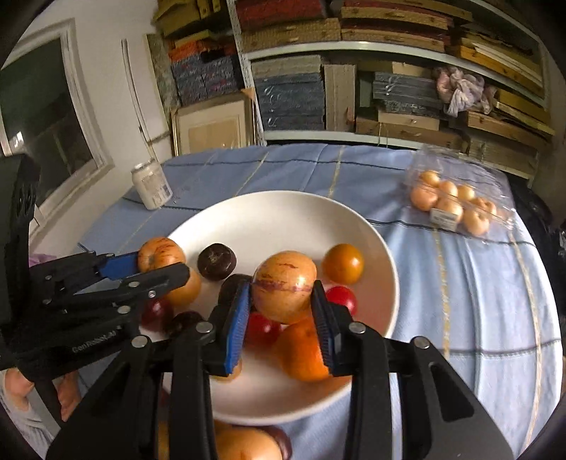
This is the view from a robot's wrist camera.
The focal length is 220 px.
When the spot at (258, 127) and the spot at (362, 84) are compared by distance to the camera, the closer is the spot at (362, 84).
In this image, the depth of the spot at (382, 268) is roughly 7.0 inches.
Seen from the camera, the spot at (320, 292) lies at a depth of 4.1 inches.
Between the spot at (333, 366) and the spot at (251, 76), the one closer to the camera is the spot at (333, 366).
